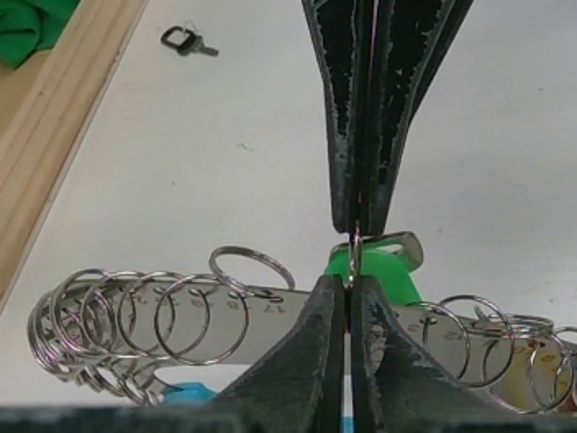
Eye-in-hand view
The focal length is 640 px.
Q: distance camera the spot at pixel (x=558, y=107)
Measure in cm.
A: ~34.3cm.
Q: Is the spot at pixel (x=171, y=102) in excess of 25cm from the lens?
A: Yes.
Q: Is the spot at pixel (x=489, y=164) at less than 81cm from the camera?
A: Yes.
